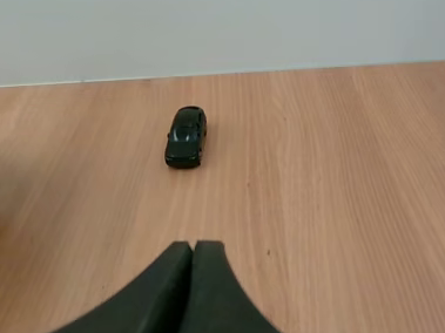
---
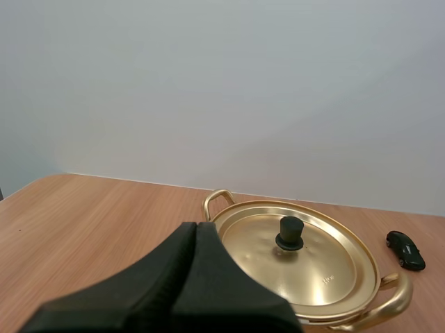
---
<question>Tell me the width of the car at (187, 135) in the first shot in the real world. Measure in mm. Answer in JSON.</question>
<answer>{"result_mm": 29}</answer>
